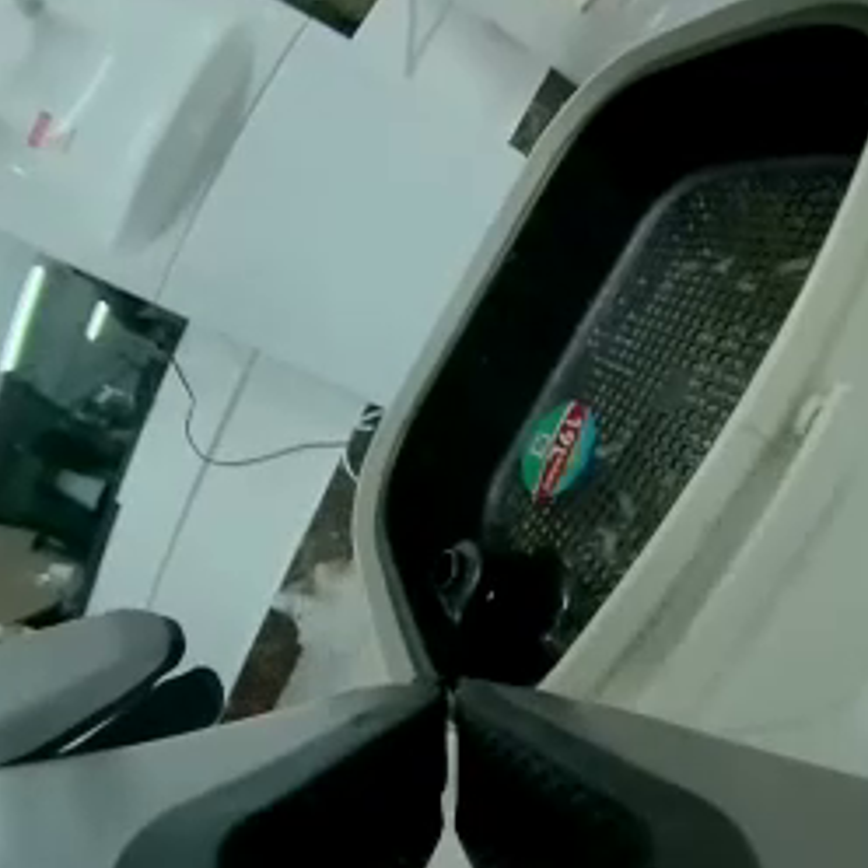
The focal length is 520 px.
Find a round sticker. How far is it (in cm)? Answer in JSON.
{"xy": [561, 449], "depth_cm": 25.6}
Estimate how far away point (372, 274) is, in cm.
48.3
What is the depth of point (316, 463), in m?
0.803
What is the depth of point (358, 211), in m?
0.461
